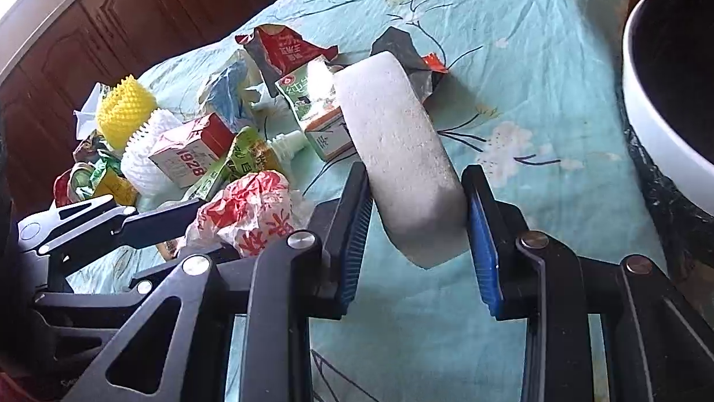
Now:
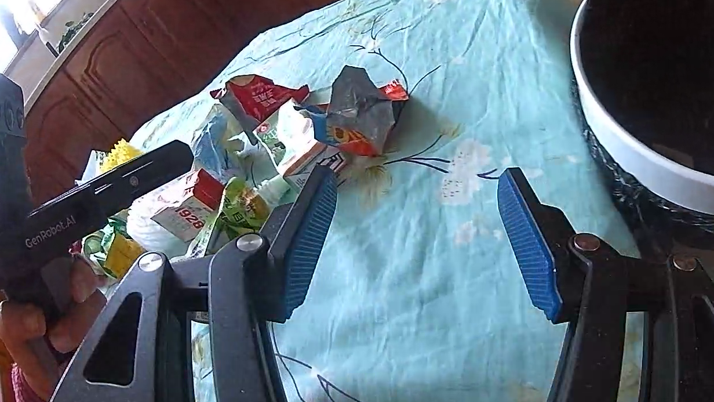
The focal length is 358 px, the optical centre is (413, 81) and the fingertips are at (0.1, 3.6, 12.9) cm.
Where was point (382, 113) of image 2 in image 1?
[419, 82]
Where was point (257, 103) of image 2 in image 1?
[283, 55]
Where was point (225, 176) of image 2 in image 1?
[237, 124]
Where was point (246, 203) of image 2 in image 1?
[257, 155]
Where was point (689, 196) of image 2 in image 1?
out of view
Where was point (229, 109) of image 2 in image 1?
[253, 57]
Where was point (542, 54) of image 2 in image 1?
[589, 52]
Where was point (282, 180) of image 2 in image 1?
[302, 135]
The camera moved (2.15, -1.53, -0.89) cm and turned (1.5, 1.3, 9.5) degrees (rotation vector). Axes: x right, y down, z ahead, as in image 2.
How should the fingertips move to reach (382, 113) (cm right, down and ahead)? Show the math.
Same point in image 1: (419, 82)
Lens distortion: small
With the camera's turn undone = (419, 82) rotated by (-1.5, -1.3, -9.5) degrees = (412, 91)
Shift in x = 412 − 382 = 30 px
Pixels from centre = 412 − 413 = -1 px
Depth = (focal length × move right − pixels from centre × move ahead) ÷ shift = (358 × 2.15 − (-1) × (-0.89)) ÷ 30 = (769.7 − 0.89) ÷ 30 = 768.81 ÷ 30 = 25.6 cm
Right of the camera = (x − centre x) × depth ÷ focal length = (382 − 413) × 25.6 ÷ 358 = -2.2 cm
Down from the camera = (y − centre y) × depth ÷ focal length = (113 − 81) × 25.6 ÷ 358 = 2.3 cm
Offset = (right, down, depth) − fingertips = (-2.2, 2.3, 25.6) − (0.1, 3.6, 12.9) = (-2.3, -1.3, 12.7) cm
Would closing now pinch that exact spot? no
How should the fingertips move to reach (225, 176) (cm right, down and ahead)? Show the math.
Same point in image 1: (237, 124)
Lens distortion: too large to triangulate
Estimated depth ≈ 28.4 cm
Right of the camera ≈ -17.0 cm
Down from the camera ≈ 8.6 cm
Offset = (right, down, depth) − fingertips = (-17.0, 8.6, 28.4) − (0.1, 3.6, 12.9) = (-17.1, 5.0, 15.5) cm
Would closing now pinch that exact spot? no
